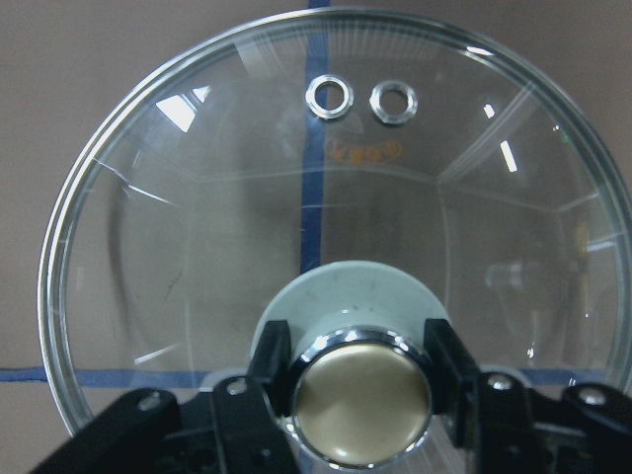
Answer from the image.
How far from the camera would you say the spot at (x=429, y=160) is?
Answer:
7.8 inches.
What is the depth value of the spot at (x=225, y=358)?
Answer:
9.0 inches.
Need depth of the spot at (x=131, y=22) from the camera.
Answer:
7.5 inches.
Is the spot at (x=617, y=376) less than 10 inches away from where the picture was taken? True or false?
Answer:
True.
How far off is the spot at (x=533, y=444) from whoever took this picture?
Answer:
3.3 inches.
